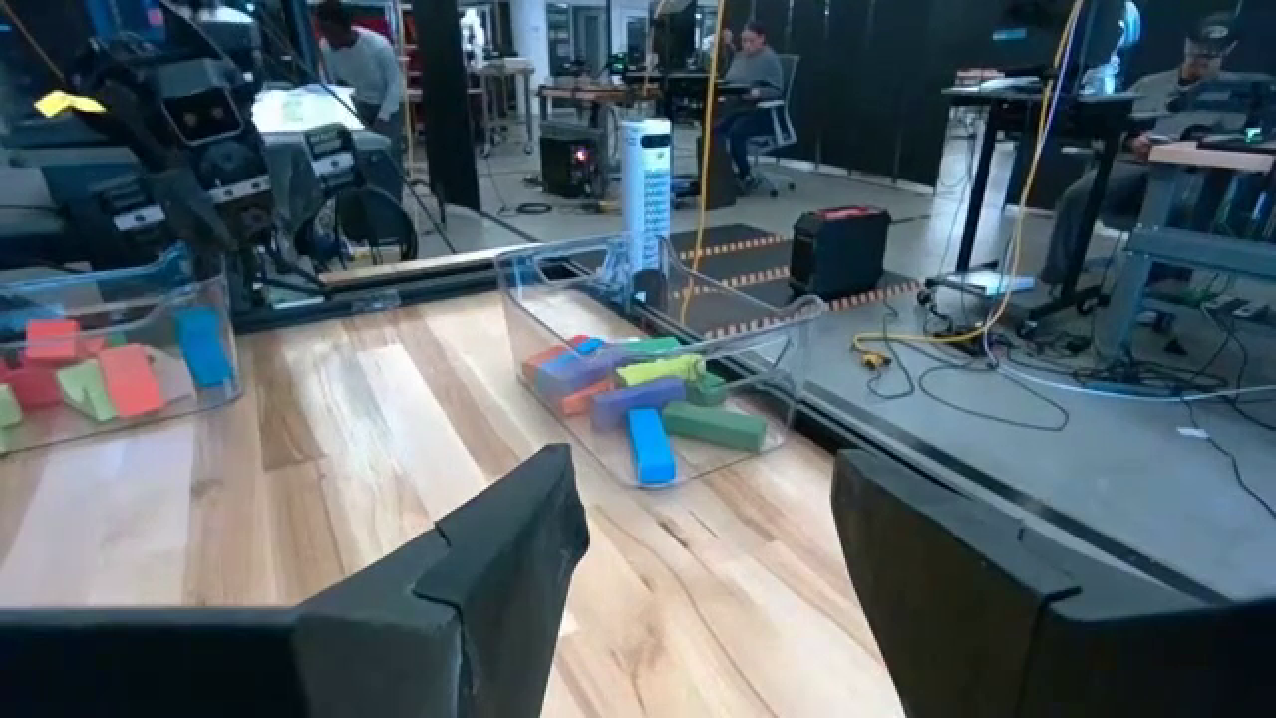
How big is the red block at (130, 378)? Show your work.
Actual span ~ 5.4 cm
Edges: (120, 348), (142, 413)
Span in pixels = sqrt((142 - 120)**2 + (413 - 348)**2) = 69 px
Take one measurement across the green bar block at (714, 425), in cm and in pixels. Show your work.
Actual span ~ 7.7 cm
Edges: (662, 415), (763, 436)
Span in pixels = sqrt((763 - 662)**2 + (436 - 415)**2) = 103 px
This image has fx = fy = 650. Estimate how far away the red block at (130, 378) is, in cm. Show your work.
Distance = focal length * actual span / span in pixels = 650 * 5.4 / 69 = 50.9 cm
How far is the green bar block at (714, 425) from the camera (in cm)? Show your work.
Distance = focal length * actual span / span in pixels = 650 * 7.7 / 103 = 48.6 cm
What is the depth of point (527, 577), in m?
0.079
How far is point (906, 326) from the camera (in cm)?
320.0
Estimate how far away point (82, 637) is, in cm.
3.4
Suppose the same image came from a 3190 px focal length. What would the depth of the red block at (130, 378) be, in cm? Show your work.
Distance = focal length * actual span / span in pixels = 3190 * 5.4 / 69 = 249.7 cm
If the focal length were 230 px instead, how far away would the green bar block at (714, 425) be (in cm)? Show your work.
Distance = focal length * actual span / span in pixels = 230 * 7.7 / 103 = 17.2 cm
